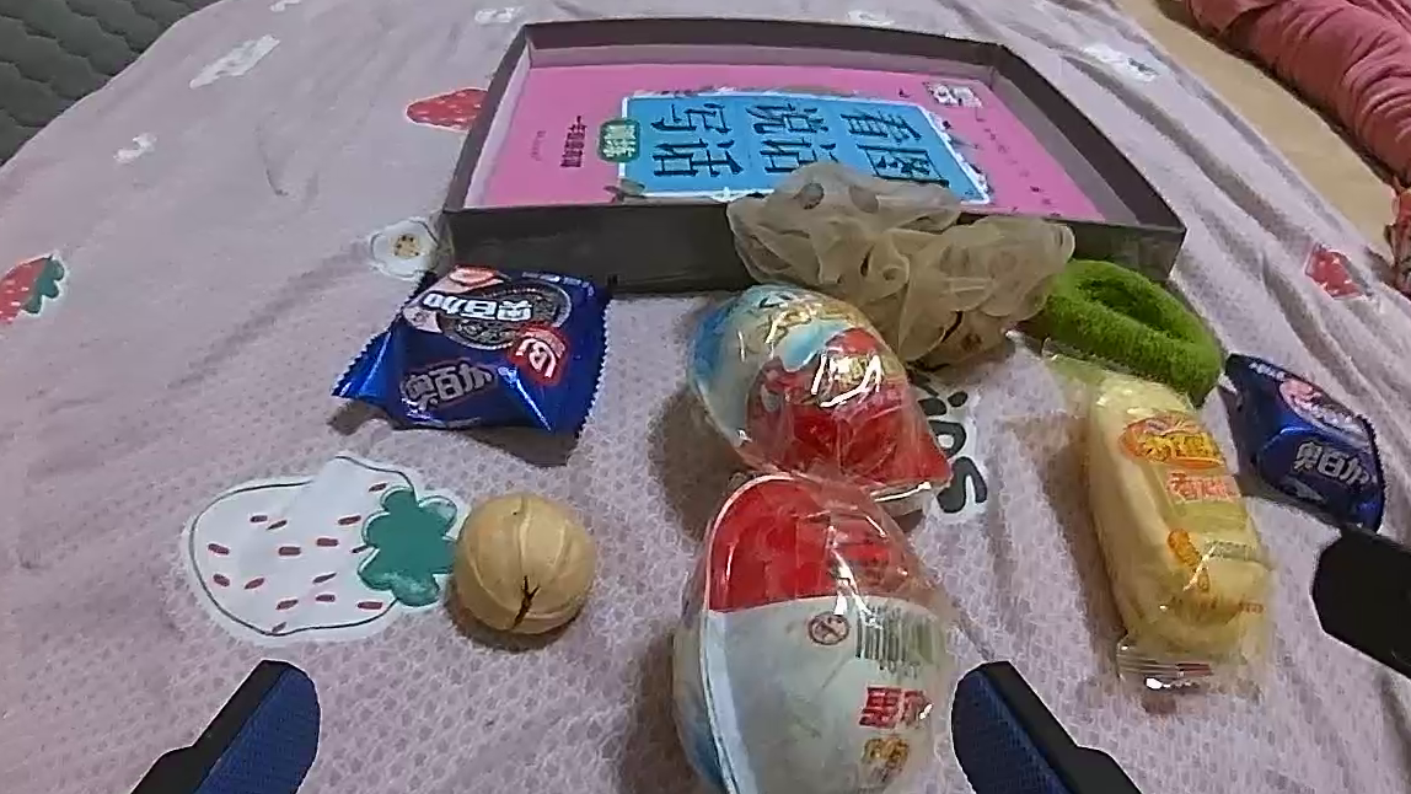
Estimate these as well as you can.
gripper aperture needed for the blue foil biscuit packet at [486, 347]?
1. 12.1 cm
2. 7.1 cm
2.
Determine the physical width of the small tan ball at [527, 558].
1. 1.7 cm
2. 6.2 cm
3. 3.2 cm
3.
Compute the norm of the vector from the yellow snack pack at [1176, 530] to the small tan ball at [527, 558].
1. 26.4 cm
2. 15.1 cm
2.
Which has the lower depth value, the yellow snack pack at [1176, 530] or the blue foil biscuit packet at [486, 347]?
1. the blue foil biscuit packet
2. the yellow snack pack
2.
